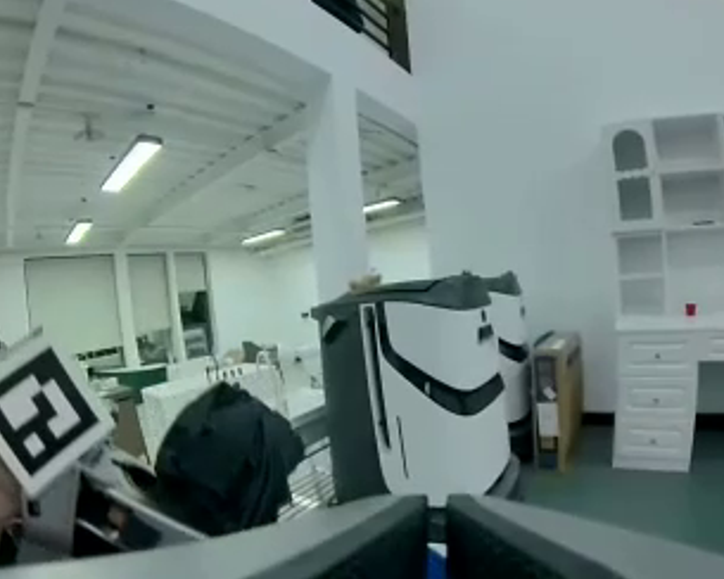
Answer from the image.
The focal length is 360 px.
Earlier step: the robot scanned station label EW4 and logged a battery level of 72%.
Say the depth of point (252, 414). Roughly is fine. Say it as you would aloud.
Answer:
Twenty-five centimetres.
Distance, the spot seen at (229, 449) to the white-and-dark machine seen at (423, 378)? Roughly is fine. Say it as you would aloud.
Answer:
One hundred centimetres.
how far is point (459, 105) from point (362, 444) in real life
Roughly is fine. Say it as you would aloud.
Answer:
Two hundred thirty-five centimetres.
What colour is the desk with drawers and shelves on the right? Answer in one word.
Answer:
White
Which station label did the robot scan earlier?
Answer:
Station label EW4
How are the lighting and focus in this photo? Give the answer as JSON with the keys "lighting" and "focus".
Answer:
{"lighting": "indoor, with bright ceiling strip lights", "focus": "somewhat soft, with little fine detail"}
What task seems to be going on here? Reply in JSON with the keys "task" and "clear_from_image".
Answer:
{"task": "unclear; the gripper is not visibly holding or handling anything", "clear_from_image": false}
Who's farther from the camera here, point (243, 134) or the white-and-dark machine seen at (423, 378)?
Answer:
Point (243, 134).
